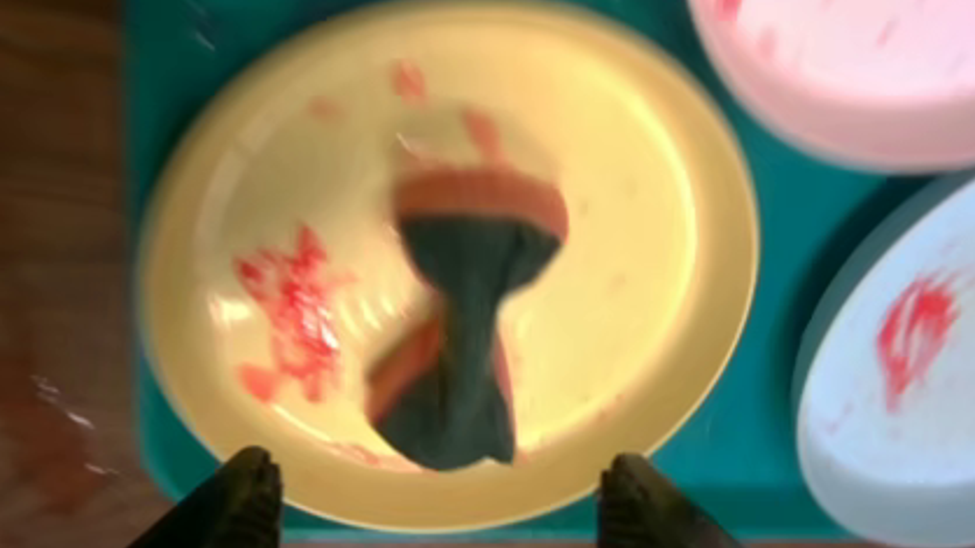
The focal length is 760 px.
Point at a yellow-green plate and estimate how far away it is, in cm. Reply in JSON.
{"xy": [269, 220], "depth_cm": 23.2}
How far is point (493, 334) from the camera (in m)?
0.225
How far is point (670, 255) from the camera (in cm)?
25.4
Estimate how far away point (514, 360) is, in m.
0.266
